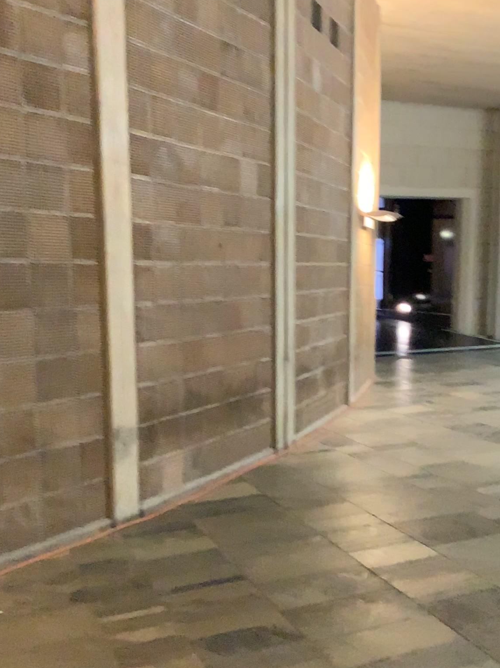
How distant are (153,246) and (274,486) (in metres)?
1.88

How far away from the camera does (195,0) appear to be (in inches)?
183

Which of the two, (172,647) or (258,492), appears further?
(258,492)

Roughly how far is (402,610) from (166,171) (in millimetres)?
2911

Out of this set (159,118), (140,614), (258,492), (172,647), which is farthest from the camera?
(258,492)

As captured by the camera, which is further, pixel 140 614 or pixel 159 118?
pixel 159 118

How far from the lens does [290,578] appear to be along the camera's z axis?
3.39 m

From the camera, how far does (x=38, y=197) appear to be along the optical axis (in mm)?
3636

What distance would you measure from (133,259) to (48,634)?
2.17 m

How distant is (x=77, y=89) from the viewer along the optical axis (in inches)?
150

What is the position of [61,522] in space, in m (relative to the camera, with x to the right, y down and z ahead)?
(-1.06, 1.06, 3.88)

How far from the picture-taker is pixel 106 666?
262cm

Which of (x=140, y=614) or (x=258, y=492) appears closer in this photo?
(x=140, y=614)

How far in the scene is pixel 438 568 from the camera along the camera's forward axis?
347 centimetres

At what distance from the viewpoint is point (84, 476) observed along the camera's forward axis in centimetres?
399

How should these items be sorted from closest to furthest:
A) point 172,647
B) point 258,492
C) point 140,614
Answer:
point 172,647 < point 140,614 < point 258,492

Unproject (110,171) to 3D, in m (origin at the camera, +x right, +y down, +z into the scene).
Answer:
(-0.79, -0.92, 3.99)

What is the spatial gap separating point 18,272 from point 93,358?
2.24ft

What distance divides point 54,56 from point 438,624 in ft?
10.9

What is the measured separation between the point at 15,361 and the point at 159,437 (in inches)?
48.3

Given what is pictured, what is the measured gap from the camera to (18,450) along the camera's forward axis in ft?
11.9

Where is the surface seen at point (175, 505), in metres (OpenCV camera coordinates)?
(-0.48, 1.12, 4.50)

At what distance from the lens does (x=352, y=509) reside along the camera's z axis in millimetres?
4368
